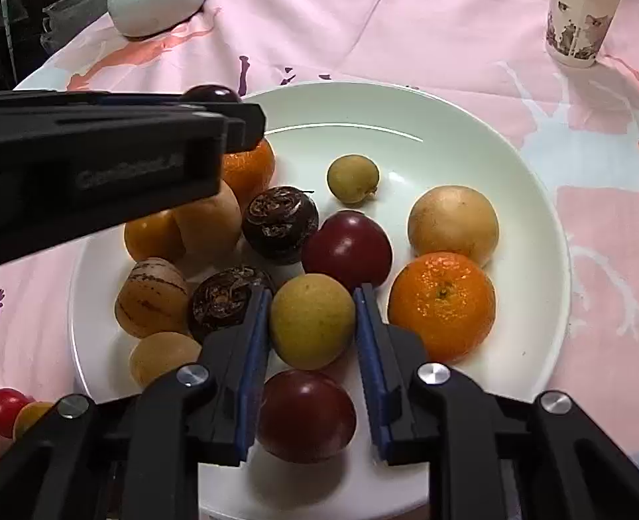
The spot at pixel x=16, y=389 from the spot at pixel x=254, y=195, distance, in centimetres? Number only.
20.2
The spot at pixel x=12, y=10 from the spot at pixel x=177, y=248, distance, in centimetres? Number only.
171.1
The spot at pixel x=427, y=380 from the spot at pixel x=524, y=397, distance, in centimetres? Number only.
8.8
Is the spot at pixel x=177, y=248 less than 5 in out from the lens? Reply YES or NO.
NO
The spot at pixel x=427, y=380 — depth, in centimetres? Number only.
7.8
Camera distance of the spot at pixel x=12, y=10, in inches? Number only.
41.3
